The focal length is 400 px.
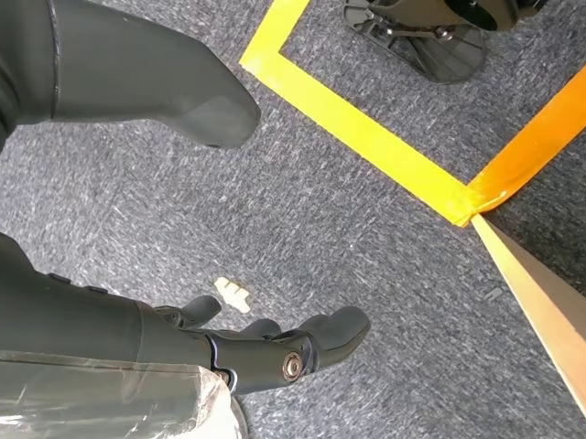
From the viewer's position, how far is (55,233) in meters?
1.03

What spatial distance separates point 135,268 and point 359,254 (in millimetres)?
548

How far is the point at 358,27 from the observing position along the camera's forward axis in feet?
2.27

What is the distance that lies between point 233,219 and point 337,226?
0.22 meters

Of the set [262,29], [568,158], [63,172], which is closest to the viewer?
[568,158]

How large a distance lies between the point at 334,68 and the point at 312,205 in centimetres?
25.3

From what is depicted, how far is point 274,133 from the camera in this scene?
0.77 m

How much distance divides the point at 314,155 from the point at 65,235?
722 millimetres

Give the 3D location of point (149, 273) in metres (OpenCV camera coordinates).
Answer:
(-0.347, 0.132, 0.926)

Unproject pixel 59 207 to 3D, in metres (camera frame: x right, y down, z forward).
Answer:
(-0.626, -0.034, 1.008)

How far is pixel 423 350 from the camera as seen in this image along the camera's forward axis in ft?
2.37

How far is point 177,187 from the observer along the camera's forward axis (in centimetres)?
86.8

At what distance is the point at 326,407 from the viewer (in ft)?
2.62

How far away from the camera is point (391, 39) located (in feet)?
2.20

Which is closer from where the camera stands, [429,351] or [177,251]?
[429,351]

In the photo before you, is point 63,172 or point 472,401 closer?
point 472,401

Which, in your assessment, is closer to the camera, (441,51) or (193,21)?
(441,51)

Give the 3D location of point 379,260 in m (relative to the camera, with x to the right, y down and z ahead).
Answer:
(0.156, 0.074, 0.733)

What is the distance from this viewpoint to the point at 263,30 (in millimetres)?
759

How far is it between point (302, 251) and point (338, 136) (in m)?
0.23

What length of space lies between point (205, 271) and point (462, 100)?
0.60 metres

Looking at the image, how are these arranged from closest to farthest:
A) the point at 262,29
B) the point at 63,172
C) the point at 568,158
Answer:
the point at 568,158 < the point at 262,29 < the point at 63,172

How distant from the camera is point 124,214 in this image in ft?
3.05
